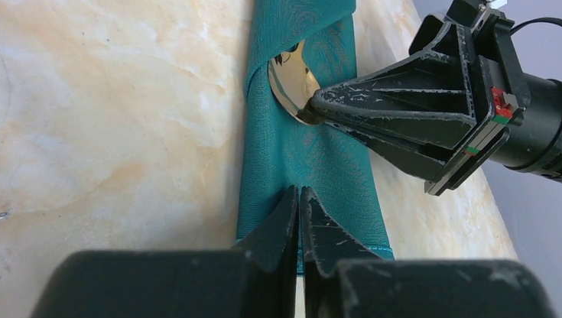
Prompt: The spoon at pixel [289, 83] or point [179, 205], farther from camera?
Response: The spoon at pixel [289, 83]

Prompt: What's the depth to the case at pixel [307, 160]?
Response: 16.3 cm

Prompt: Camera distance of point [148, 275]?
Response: 3.3 cm

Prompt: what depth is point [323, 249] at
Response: 8.0 cm

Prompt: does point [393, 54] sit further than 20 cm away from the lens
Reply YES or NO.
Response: YES

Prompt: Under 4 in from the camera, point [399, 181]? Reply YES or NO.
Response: NO

